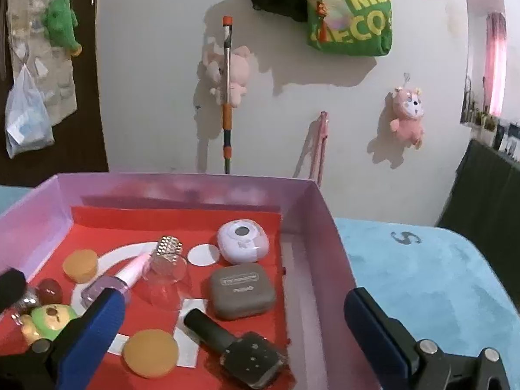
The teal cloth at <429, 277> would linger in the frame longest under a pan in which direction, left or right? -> right
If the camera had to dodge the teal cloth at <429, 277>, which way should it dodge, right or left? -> left
